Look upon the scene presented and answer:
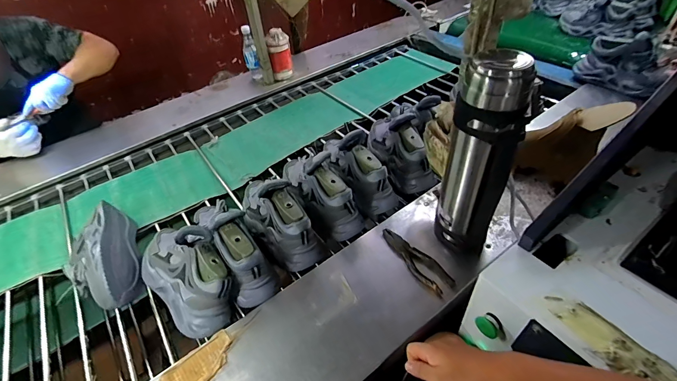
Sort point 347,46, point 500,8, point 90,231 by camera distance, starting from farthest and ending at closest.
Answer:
1. point 347,46
2. point 90,231
3. point 500,8

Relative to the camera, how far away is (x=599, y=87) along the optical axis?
4.420ft

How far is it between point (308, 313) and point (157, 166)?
0.782 metres

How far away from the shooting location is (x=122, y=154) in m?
1.220

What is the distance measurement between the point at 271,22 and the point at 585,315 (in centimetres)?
170.5

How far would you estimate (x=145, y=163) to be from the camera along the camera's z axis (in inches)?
46.66

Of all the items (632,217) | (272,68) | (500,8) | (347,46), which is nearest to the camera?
(500,8)

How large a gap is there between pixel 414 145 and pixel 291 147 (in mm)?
444

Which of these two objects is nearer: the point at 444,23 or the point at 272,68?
the point at 272,68

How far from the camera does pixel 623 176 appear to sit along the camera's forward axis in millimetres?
709

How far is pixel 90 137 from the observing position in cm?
143.0

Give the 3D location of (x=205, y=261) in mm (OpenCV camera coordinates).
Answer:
(-273, 145, 685)

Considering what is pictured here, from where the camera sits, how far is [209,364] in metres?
0.612

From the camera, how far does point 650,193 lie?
67.0 centimetres

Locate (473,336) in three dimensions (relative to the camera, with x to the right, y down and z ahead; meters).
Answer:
(0.261, 0.281, 0.646)

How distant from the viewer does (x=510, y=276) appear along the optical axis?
53.2 centimetres

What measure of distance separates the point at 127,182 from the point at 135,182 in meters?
0.026

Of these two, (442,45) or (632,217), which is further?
(442,45)

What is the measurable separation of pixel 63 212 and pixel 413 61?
5.089ft

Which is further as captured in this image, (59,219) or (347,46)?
(347,46)

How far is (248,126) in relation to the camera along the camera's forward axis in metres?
1.266

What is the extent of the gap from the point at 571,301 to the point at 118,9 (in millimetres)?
2796

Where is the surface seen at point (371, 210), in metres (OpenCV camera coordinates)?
(0.087, 0.052, 0.871)
